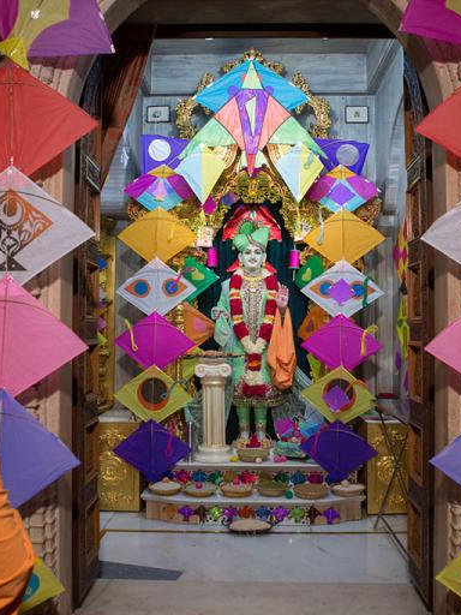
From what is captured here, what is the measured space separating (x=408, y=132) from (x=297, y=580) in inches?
116

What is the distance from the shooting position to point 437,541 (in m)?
2.79

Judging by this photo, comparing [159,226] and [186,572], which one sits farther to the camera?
[159,226]

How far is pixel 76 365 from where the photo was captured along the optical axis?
3061mm

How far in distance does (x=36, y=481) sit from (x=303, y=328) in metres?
4.93

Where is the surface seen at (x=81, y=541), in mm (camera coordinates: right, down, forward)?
(-781, 1221, 3065)

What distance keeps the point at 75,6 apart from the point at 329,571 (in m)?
3.66

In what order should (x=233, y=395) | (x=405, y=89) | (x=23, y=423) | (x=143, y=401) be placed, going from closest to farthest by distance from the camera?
(x=23, y=423)
(x=405, y=89)
(x=143, y=401)
(x=233, y=395)

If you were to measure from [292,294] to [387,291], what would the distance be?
4.10 ft

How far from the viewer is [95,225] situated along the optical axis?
3.54m

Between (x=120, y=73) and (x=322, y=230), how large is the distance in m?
2.62

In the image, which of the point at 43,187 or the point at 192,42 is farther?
the point at 192,42

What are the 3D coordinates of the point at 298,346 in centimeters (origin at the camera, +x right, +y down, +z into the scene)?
(88, 50, 754)

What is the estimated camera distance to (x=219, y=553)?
434 centimetres

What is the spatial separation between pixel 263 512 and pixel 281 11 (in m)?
3.98

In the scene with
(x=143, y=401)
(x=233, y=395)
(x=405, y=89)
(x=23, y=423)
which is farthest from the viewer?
(x=233, y=395)

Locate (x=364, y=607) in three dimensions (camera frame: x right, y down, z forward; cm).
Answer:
(71, 160, 308)

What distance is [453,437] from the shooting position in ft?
8.73

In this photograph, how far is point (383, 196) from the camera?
275 inches

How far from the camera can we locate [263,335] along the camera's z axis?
22.7 ft

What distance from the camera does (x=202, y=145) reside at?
258 inches

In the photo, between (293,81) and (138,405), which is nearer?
(138,405)

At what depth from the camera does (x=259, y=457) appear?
593cm
